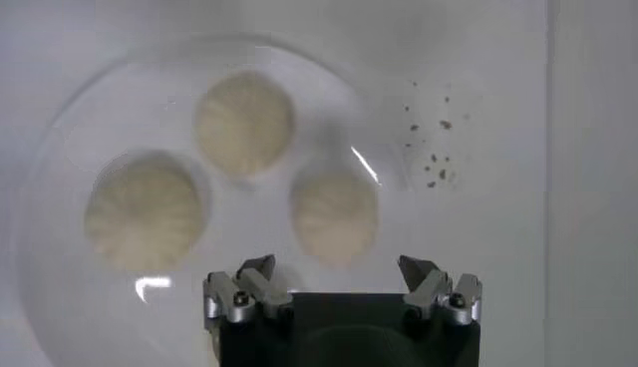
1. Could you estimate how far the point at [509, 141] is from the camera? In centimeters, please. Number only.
40.2
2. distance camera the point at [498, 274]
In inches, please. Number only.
15.1
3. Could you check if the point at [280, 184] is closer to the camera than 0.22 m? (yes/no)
no
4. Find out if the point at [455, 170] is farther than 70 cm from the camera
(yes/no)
no
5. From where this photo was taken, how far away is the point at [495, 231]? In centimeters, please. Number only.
38.5
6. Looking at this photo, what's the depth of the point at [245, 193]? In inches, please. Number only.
11.6
